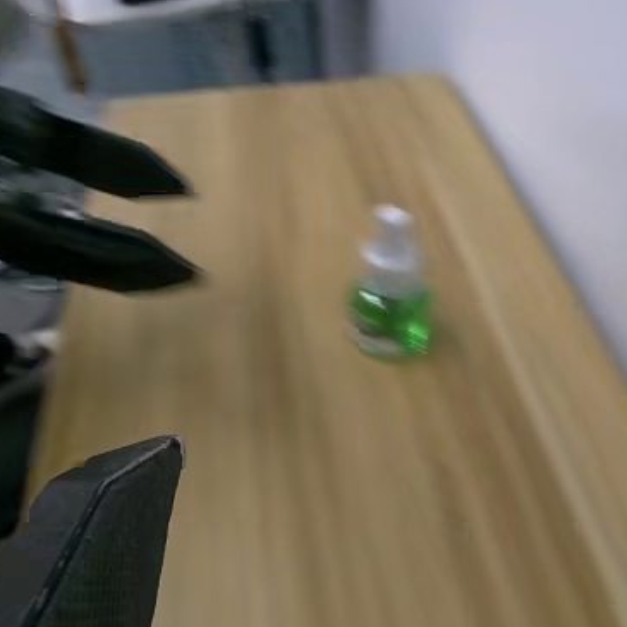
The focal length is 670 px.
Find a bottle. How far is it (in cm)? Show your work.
Location: (390, 299)
Edges: (390, 206), (390, 358)
Apparent size = 358 - 206 = 152 px
Physical size ≈ 7.4 cm
Distance = focal length · physical size / apparent size = 670 · 7.4 / 152 = 32.6 cm
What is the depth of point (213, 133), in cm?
48.6
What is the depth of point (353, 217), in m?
0.41
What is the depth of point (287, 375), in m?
0.33
